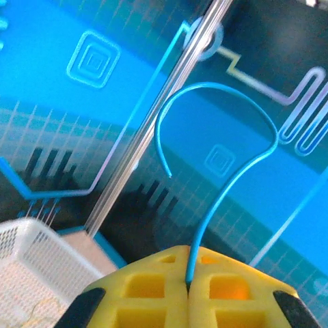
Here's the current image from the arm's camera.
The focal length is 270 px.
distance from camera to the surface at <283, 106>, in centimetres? Looks like 66.2 centimetres.
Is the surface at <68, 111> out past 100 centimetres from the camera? nope
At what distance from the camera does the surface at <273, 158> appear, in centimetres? Approximately 67.4 centimetres.
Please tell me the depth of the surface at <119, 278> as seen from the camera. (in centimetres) Estimated at 6.9 centimetres.
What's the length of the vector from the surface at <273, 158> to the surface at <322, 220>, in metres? Straight line: 0.188 metres.
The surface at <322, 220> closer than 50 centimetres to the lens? nope
